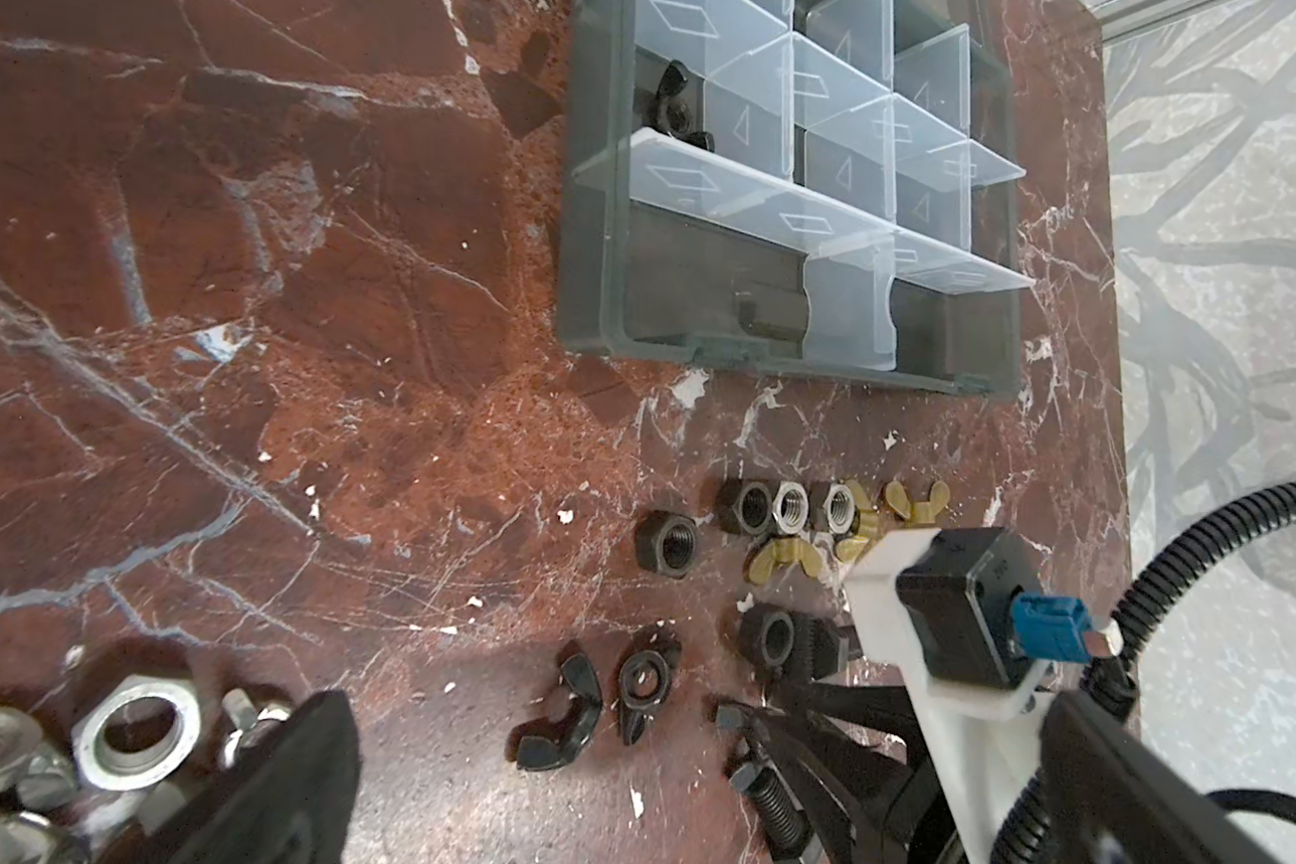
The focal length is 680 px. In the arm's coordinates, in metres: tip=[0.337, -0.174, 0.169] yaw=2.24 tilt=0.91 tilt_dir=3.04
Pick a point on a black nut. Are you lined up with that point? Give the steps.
Black nut: at (666, 532)
Spot straight below the gripper: (358, 580)
Error right in the picture ≈ 0.118 m
Error up in the picture ≈ 0.005 m
Picture right, in the arm's axes = (cos(yaw), sin(yaw)) = (cos(2.24), sin(2.24)) = (-0.620, 0.784)
Picture up, in the arm's axes = (-sin(yaw), cos(yaw)) = (-0.784, -0.620)
Move = error right × picture right + error up × picture up = 0.118 × (-0.620, 0.784) + 0.005 × (-0.784, -0.620) = (-0.077, 0.089) m
Goal = tip + move = (0.337, -0.174) + (-0.077, 0.089) = (0.260, -0.085) m
Length of the move = √((-0.077)² + 0.089²) = 0.118 m
Lined up (within 0.02 m)? 0.118 ≥ 0.02, so no
